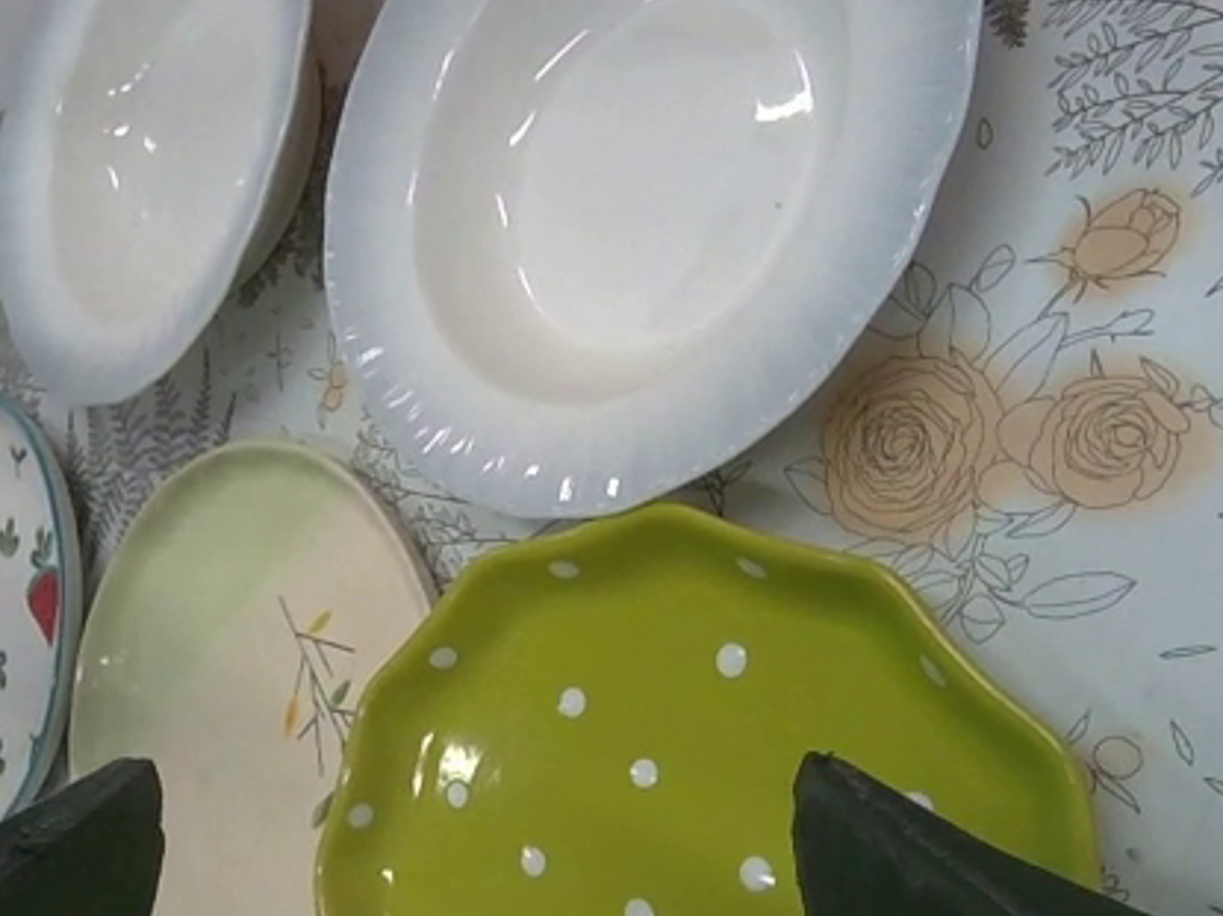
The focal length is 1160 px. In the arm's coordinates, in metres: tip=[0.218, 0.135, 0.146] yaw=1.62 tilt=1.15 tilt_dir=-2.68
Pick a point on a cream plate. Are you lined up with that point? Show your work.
Cream plate: pixel (260, 587)
Spot straight below the gripper: (902, 776)
Offset right in the picture: about -0.216 m
Offset up in the picture: about 0.063 m
Picture right, in the arm's axes = (cos(yaw), sin(yaw)) = (cos(1.62), sin(1.62)) = (-0.049, 0.999)
Picture up, in the arm's axes = (-sin(yaw), cos(yaw)) = (-0.999, -0.049)
Move = offset right * picture right + offset up * picture up = -0.216 * (-0.049, 0.999) + 0.063 * (-0.999, -0.049) = (-0.052, -0.219) m
Target = tip + move = (0.218, 0.135) + (-0.052, -0.219) = (0.166, -0.084) m
Distance to move = sqrt((-0.052)^2 + (-0.219)^2) = 0.225 m
Lined up (within 0.02 m)? 0.225 >= 0.02, so no
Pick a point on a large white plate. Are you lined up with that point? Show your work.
Large white plate: pixel (646, 139)
Spot straight below the gripper: (902, 776)
Offset right in the picture: about -0.053 m
Offset up in the picture: about 0.158 m
Picture right, in the arm's axes = (cos(yaw), sin(yaw)) = (cos(1.62), sin(1.62)) = (-0.049, 0.999)
Picture up, in the arm's axes = (-sin(yaw), cos(yaw)) = (-0.999, -0.049)
Move = offset right * picture right + offset up * picture up = -0.053 * (-0.049, 0.999) + 0.158 * (-0.999, -0.049) = (-0.155, -0.061) m
Target = tip + move = (0.218, 0.135) + (-0.155, -0.061) = (0.063, 0.074) m
Distance to move = sqrt((-0.155)^2 + (-0.061)^2) = 0.167 m
Lined up (within 0.02 m)? 0.167 >= 0.02, so no
